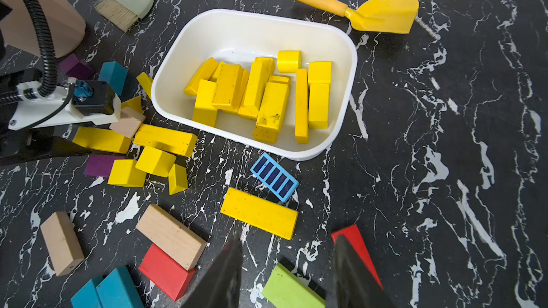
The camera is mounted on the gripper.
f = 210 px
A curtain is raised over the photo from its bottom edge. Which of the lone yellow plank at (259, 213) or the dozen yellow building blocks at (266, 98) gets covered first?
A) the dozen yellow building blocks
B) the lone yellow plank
B
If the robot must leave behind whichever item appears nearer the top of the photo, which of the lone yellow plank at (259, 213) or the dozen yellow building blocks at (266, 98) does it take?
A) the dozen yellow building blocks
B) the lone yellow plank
B
